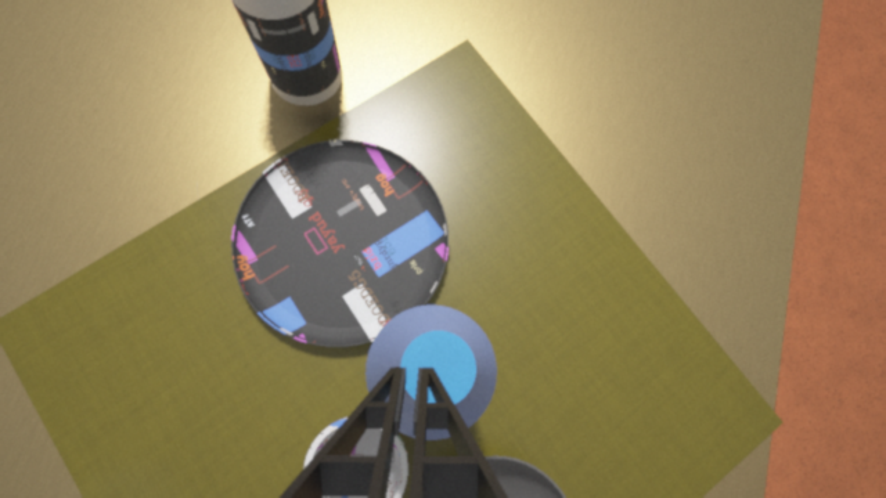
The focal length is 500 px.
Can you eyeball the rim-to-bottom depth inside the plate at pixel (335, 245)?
1.1 centimetres
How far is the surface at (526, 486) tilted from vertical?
47°
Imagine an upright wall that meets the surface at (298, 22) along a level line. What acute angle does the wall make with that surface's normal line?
90°
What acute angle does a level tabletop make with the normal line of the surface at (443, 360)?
90°
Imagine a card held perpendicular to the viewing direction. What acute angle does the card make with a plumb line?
75°
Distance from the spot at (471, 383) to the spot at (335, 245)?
26.0 centimetres
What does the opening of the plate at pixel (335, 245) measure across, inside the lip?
17.8 centimetres
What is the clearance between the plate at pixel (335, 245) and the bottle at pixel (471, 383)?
0.6 centimetres
